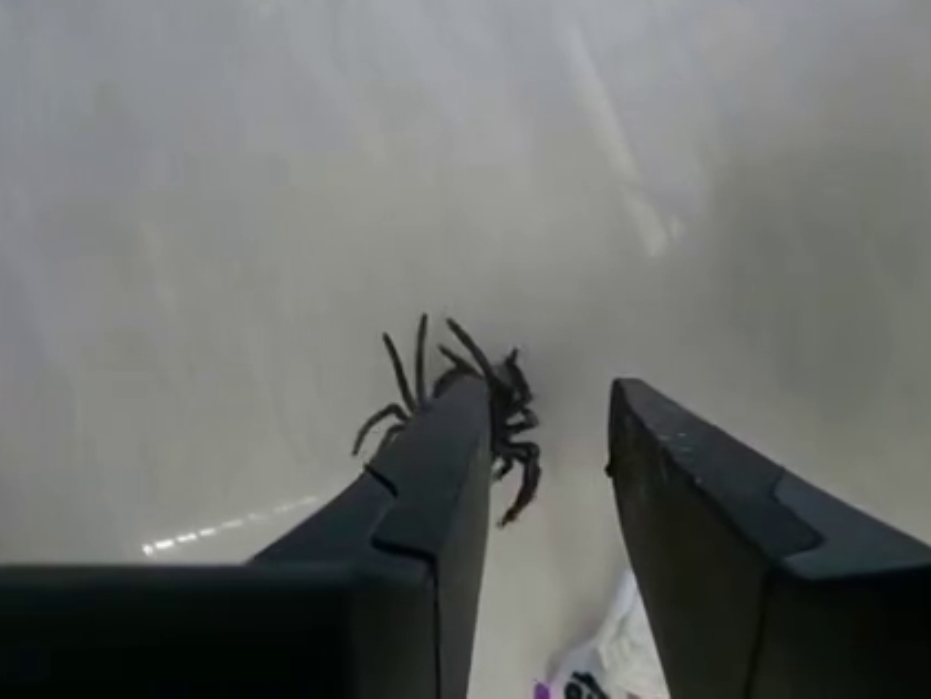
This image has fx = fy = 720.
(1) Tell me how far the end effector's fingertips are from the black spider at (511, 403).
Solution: 2.1 centimetres
